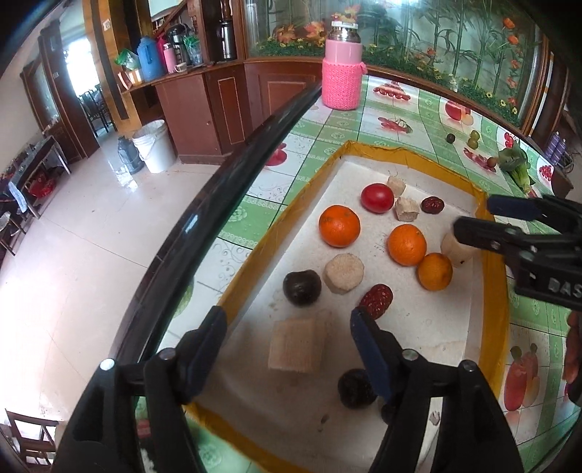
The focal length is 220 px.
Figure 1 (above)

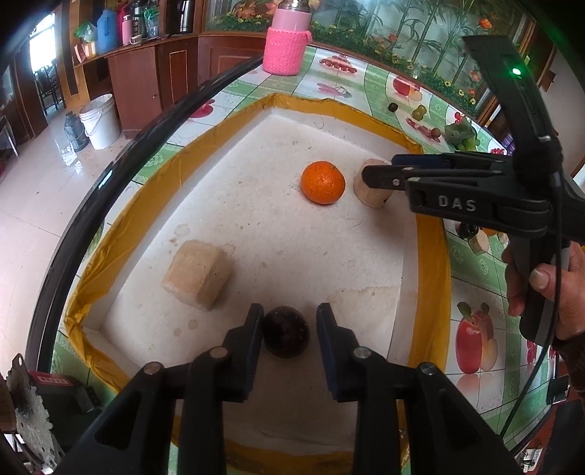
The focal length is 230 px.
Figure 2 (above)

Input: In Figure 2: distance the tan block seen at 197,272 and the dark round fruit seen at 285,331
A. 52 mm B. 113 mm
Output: A
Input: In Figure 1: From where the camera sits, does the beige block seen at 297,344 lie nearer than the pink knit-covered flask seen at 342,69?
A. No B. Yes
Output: B
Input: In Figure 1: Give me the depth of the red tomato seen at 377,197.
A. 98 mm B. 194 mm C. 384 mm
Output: B
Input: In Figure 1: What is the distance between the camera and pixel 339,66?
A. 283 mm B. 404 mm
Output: A
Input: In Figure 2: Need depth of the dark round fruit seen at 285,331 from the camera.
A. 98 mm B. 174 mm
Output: A
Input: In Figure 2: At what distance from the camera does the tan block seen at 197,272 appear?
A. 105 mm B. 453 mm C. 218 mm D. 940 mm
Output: A
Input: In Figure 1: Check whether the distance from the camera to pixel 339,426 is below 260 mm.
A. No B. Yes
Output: B
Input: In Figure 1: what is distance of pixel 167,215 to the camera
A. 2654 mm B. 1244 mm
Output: B
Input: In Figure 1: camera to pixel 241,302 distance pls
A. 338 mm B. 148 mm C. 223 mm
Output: B
